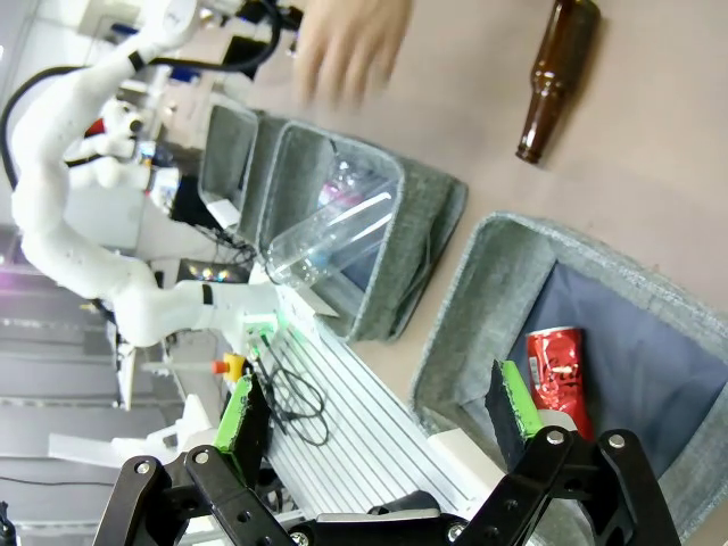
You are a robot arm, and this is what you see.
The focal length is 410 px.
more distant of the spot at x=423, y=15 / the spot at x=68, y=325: The spot at x=68, y=325.
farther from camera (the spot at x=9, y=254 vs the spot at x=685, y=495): The spot at x=9, y=254.
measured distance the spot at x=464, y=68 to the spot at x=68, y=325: 16.4ft.
